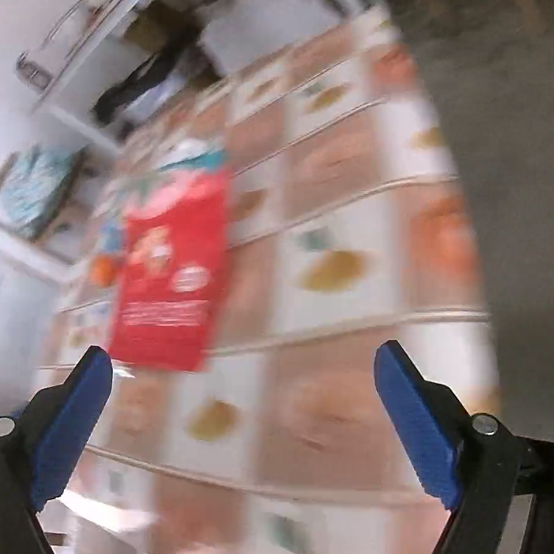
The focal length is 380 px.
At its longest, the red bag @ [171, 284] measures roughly 197 mm.
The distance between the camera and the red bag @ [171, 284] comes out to 347 mm.
